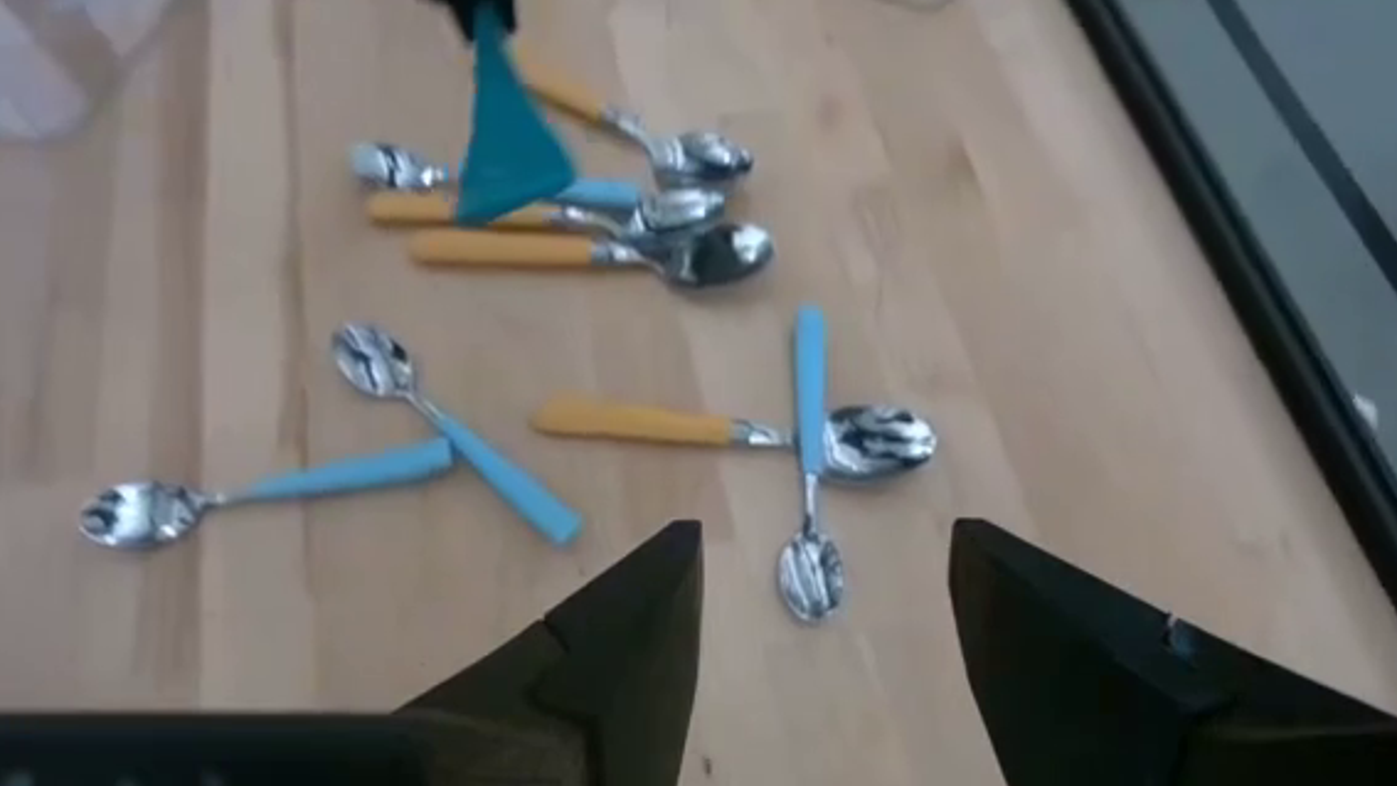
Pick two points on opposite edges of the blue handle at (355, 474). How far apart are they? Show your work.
True size ≈ 9.6 cm
Opposite edges: (243, 499), (453, 454)
Apparent size = √((453 − 243)² + (499 − 454)²) = 215 px
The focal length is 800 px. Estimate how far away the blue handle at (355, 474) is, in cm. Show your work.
Depth = focal length × true size / apparent size = 800 × 9.6 / 215 = 35.7 cm
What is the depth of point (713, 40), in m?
0.493
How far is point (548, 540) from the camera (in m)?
0.360
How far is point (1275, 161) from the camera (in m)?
1.634
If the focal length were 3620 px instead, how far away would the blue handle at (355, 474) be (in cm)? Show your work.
Depth = focal length × true size / apparent size = 3620 × 9.6 / 215 = 161.6 cm
